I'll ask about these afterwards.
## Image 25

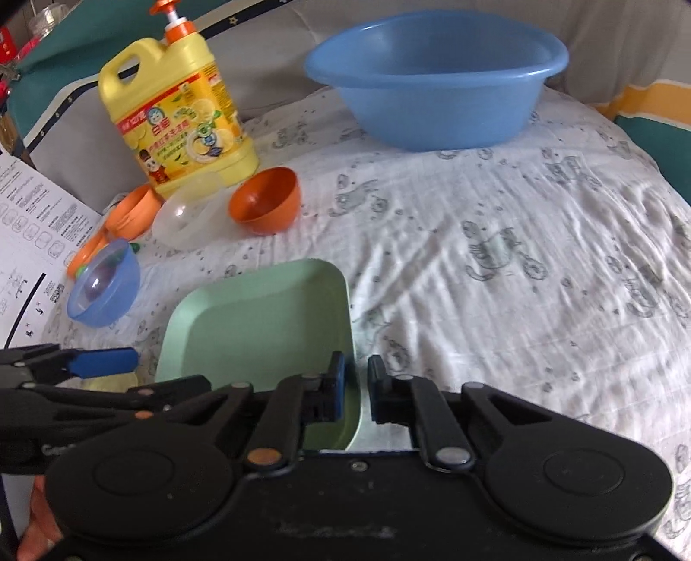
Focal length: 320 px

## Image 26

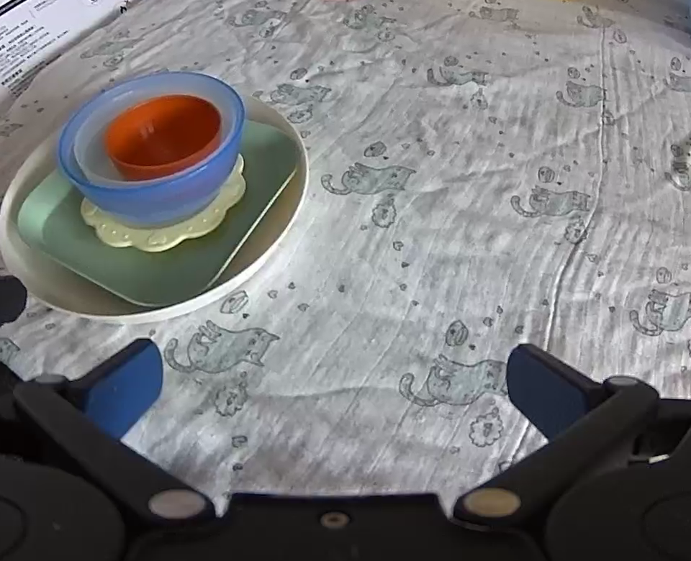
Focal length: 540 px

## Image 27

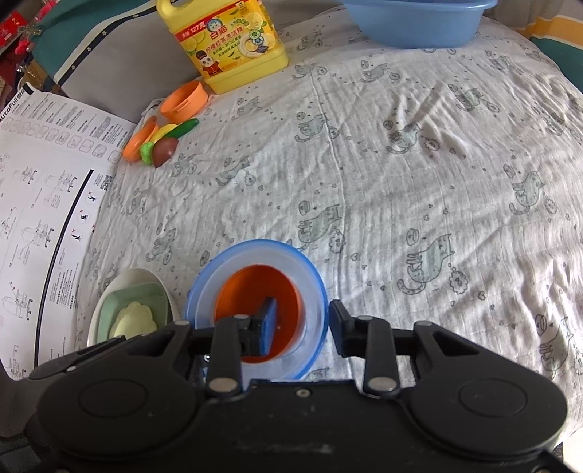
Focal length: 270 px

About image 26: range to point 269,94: 36.5 cm.
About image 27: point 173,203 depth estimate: 31.7 cm.
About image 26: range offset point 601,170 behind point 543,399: 21.5 cm.
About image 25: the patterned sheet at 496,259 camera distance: 19.4 cm.
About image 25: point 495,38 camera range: 28.4 cm.
